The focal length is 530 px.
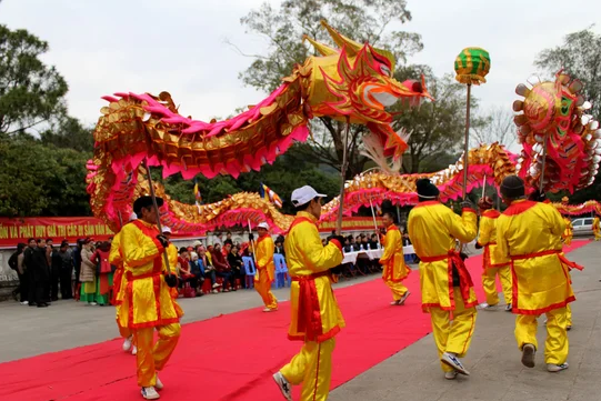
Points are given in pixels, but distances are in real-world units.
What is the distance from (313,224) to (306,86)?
4.45 feet

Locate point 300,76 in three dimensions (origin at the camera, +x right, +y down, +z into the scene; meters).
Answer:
(0.00, -1.04, 4.46)

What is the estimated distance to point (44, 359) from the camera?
18.2 ft

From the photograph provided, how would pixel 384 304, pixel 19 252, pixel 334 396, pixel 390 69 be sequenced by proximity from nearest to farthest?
pixel 334 396 → pixel 390 69 → pixel 384 304 → pixel 19 252

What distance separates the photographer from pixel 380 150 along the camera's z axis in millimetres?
4593

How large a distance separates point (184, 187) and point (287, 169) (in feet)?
23.1

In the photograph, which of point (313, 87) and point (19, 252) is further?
point (19, 252)

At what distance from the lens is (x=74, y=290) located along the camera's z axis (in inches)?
443

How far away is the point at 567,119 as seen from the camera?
638 centimetres

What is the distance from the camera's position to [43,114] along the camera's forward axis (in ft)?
71.6

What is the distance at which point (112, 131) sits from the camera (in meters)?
5.71

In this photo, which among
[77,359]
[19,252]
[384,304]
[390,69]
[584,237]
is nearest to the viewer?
[390,69]

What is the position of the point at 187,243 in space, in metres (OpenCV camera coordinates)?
(-3.17, 1.21, 14.85)

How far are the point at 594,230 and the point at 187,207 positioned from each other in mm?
22309

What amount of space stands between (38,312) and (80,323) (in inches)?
70.0

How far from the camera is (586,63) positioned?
31.9 m

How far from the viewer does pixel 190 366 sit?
4986mm

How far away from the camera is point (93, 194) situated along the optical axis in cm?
658

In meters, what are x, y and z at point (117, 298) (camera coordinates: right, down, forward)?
(-1.85, 0.99, 5.35)

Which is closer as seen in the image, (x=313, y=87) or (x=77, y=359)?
(x=313, y=87)

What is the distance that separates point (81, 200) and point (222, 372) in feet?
42.2

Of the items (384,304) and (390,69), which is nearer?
(390,69)

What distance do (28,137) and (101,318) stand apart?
15.8 m
